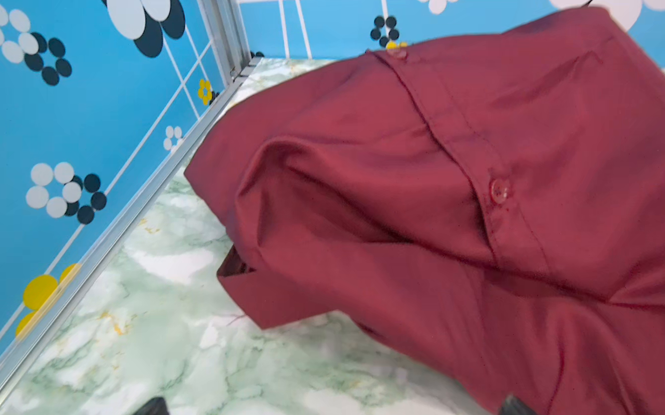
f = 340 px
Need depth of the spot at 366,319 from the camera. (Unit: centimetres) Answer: 14.5cm.
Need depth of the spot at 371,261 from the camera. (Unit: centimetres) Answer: 15.3cm.
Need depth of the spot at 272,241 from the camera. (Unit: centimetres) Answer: 14.9cm.
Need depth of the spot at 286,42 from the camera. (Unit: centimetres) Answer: 49.6cm.
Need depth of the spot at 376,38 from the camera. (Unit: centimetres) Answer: 46.6cm.
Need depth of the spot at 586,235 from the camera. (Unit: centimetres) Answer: 17.1cm.
